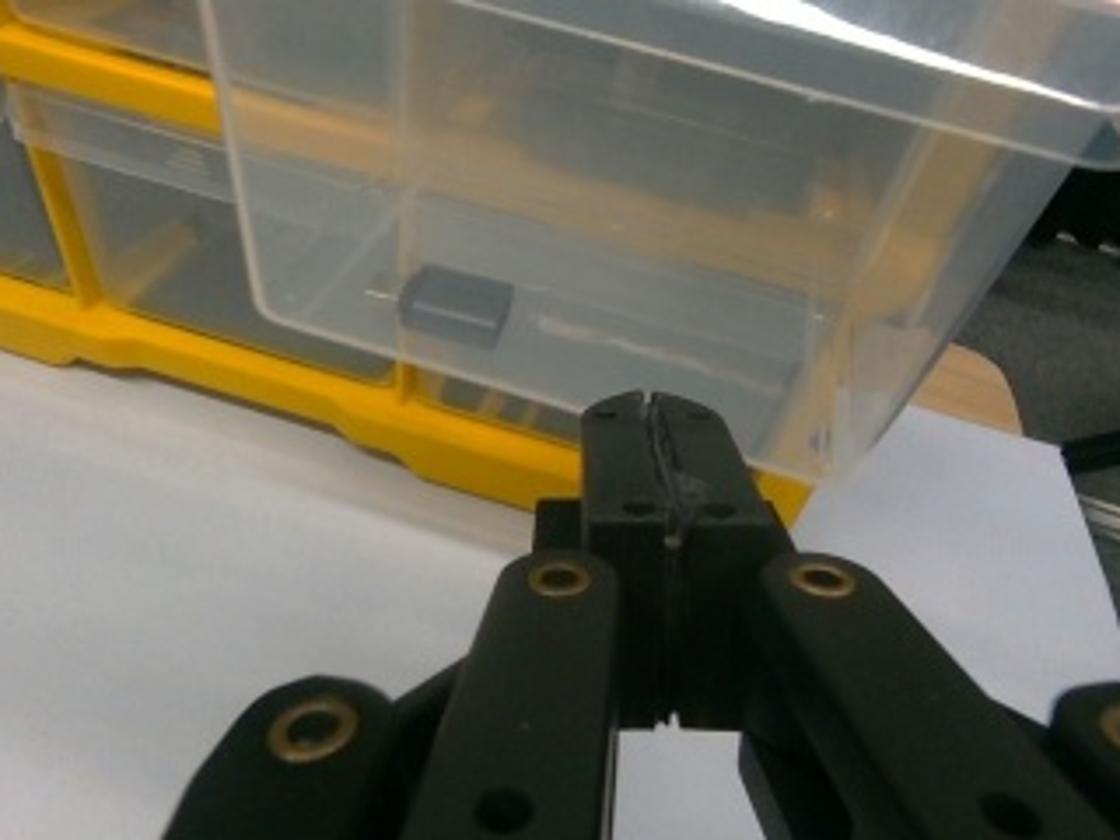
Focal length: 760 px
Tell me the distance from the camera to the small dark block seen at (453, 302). 5.6 inches.
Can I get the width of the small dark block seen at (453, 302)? 0.7 inches.
